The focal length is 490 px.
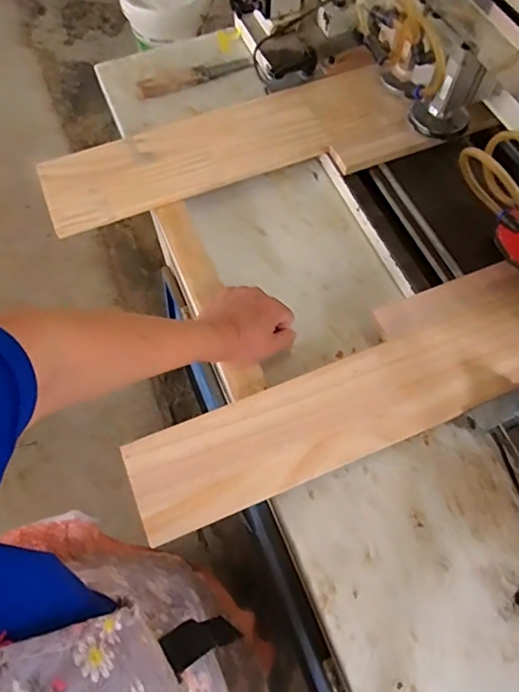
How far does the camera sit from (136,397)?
1357 mm

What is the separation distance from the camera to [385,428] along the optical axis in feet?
1.64

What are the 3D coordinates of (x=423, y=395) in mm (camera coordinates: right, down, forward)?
(170, 51, 514)

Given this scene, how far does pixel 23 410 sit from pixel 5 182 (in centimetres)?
173.3

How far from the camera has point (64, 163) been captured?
63.5 cm

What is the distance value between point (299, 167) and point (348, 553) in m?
0.50

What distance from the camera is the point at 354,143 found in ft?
2.22

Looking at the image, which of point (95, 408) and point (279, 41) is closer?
point (279, 41)

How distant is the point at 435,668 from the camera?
0.45m

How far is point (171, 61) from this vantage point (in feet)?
2.62

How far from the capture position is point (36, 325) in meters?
0.31

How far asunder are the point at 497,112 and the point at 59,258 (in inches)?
51.08

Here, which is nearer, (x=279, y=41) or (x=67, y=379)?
(x=67, y=379)

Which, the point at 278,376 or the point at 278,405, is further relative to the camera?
the point at 278,376

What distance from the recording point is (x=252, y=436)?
0.50 meters

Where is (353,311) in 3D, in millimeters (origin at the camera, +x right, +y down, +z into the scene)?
(113, -41, 598)

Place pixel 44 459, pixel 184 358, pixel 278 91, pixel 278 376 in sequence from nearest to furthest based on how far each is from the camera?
pixel 184 358
pixel 278 376
pixel 278 91
pixel 44 459

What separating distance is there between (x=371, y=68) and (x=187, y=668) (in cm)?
75.7

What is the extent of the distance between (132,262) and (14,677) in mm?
1510

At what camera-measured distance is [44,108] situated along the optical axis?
1.76 m

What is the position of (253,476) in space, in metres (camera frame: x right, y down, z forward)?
(-0.006, 0.127, 0.483)

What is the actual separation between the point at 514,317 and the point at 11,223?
172.1cm

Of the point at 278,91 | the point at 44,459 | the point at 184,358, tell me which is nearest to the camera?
the point at 184,358
